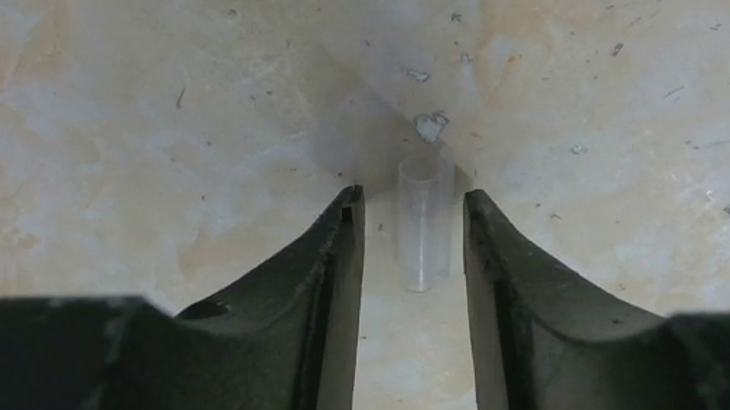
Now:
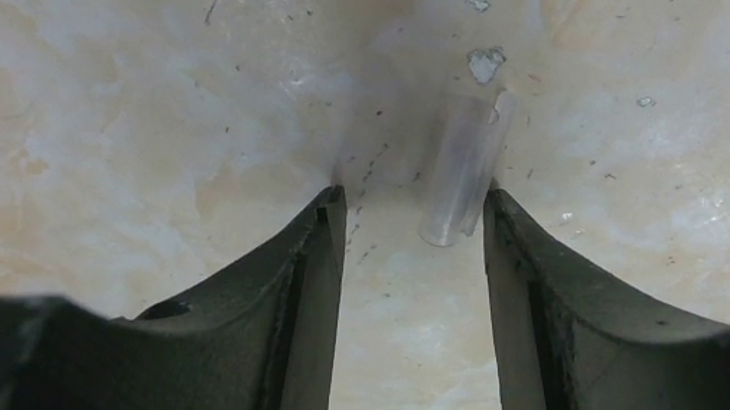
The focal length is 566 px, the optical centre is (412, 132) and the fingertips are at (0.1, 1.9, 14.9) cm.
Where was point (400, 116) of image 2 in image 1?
[359, 176]
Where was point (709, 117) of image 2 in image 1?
[636, 159]
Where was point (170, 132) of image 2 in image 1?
[151, 203]
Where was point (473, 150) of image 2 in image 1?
[429, 203]
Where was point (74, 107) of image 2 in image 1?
[61, 187]
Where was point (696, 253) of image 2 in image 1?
[643, 279]
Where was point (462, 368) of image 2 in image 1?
[441, 401]
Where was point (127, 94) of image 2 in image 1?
[110, 172]
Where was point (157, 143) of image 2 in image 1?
[140, 214]
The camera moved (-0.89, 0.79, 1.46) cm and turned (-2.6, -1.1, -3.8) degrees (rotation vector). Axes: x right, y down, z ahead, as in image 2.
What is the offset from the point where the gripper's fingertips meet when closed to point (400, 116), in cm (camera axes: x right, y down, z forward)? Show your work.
Match in image 1: (359, 176)
Lens distortion: small
With the camera's turn undone = (359, 176) rotated by (2.6, 1.1, 3.8) degrees = (368, 147)
Disparity in x = 368 - 400 = -32 px
Pixels from centre = 368 - 412 = -44 px
Depth = (focal length * move right - pixels from centre * move ahead) / disparity = (566 * (-0.89) - (-44) * 1.46) / (-32) = (-503.74 - (-64.24)) / (-32) = -439.5 / (-32) = 13.7 cm
Right of the camera = (x - centre x) * depth / focal length = (400 - 412) * 13.7 / 566 = -0.3 cm
Down from the camera = (y - centre y) * depth / focal length = (116 - 132) * 13.7 / 566 = -0.4 cm
From the fingertips = (right, down, depth) - fingertips = (-0.3, -0.4, 13.7) - (0.1, 1.9, 14.9) = (-0.4, -2.3, -1.2) cm
Would the fingertips close on that exact spot? no
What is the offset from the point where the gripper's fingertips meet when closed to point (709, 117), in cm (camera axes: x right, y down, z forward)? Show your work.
Match in image 1: (636, 159)
Lens distortion: small
With the camera's turn undone = (636, 159) rotated by (2.6, 1.1, 3.8) degrees = (647, 149)
Disparity in x = 647 - 709 = -62 px
Pixels from centre = 647 - 412 = 235 px
Depth = (focal length * move right - pixels from centre * move ahead) / disparity = (566 * (-0.89) - 235 * 1.46) / (-62) = (-503.74 - 343.1) / (-62) = -846.84 / (-62) = 13.7 cm
Right of the camera = (x - centre x) * depth / focal length = (709 - 412) * 13.7 / 566 = 7.2 cm
Down from the camera = (y - centre y) * depth / focal length = (117 - 132) * 13.7 / 566 = -0.4 cm
From the fingertips = (right, down, depth) - fingertips = (7.2, -0.4, 13.7) - (0.1, 1.9, 14.9) = (7.1, -2.3, -1.2) cm
Would the fingertips close on that exact spot? no
